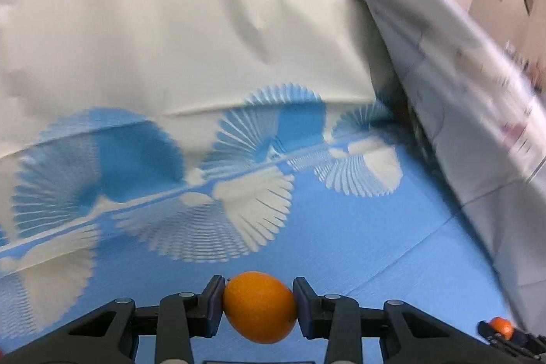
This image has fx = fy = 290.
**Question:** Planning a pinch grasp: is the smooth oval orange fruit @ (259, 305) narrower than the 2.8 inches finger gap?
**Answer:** yes

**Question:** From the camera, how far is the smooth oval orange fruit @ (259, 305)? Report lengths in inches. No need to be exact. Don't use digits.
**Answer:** five inches

